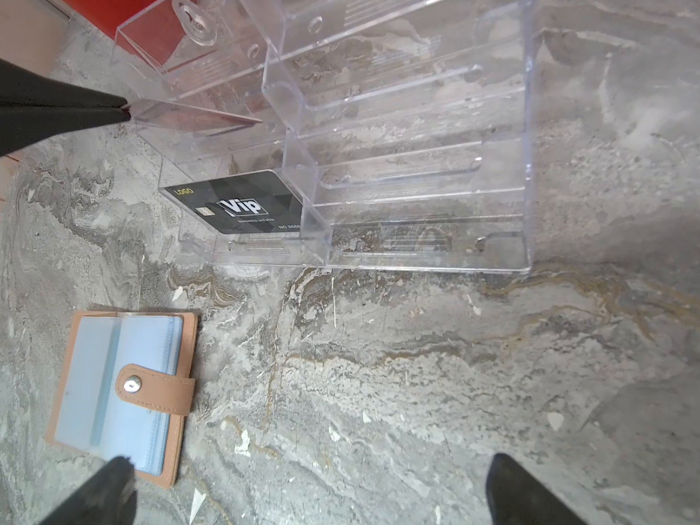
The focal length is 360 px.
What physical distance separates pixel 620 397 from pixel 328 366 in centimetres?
12.2

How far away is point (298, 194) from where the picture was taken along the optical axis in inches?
7.41

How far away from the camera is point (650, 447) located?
13.4 centimetres

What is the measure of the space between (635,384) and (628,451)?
2.2cm

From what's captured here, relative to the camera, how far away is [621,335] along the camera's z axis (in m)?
0.145

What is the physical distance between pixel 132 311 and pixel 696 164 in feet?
1.145

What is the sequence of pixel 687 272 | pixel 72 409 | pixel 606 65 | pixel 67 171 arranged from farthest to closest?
pixel 67 171 → pixel 72 409 → pixel 606 65 → pixel 687 272

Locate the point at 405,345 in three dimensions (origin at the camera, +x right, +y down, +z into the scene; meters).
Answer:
(0.026, 0.038, 0.179)

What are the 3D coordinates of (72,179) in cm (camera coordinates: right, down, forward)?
(-33.9, -9.5, 41.1)

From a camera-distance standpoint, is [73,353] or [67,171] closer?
[73,353]

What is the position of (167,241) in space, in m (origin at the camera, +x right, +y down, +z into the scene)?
(-0.154, -0.016, 0.289)

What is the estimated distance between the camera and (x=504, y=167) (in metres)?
0.179

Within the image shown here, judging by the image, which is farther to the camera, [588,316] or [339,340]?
[339,340]

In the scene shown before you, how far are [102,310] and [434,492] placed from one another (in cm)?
30.7

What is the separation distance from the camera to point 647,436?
135 millimetres

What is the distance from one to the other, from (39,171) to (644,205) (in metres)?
0.645

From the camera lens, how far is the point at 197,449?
0.220m

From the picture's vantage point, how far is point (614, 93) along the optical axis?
167mm

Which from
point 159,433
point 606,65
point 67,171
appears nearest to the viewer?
point 606,65

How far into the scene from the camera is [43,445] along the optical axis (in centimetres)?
30.1

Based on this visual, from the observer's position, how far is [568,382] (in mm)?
148

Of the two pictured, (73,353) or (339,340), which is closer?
(339,340)

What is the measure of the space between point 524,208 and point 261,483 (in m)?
0.187
